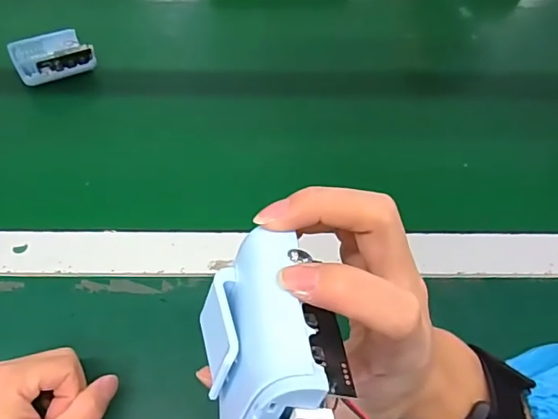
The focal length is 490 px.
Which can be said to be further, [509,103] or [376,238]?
[509,103]

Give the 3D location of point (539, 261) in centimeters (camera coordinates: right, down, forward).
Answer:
(22.5, 4.4, 45.9)

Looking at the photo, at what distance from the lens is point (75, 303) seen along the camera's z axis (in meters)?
0.38

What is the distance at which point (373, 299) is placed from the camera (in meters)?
0.17

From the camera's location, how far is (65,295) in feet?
1.26

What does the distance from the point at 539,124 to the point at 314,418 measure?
38.87 inches

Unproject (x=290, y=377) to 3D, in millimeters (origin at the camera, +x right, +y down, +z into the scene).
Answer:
(2, 51, 152)

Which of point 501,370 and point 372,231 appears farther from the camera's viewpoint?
point 501,370

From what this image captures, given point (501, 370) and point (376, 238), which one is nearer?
point (376, 238)

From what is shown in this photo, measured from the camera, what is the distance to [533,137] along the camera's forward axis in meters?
1.00

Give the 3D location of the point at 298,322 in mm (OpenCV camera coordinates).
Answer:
(5, 37, 167)

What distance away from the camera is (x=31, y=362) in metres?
0.29

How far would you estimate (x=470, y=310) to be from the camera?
0.42 metres

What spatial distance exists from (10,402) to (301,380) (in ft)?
0.68

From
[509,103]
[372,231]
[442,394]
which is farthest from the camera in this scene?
[509,103]

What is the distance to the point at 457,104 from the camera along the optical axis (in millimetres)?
1085

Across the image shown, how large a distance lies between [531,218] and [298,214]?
1.00 metres

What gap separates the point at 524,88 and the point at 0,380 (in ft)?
3.30

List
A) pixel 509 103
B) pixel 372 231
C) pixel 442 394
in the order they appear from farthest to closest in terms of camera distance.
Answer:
pixel 509 103 > pixel 442 394 > pixel 372 231

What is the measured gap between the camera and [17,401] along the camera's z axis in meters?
0.27

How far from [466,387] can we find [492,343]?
16.6cm

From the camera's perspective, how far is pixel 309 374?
15.2cm

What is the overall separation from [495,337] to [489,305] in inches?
1.08
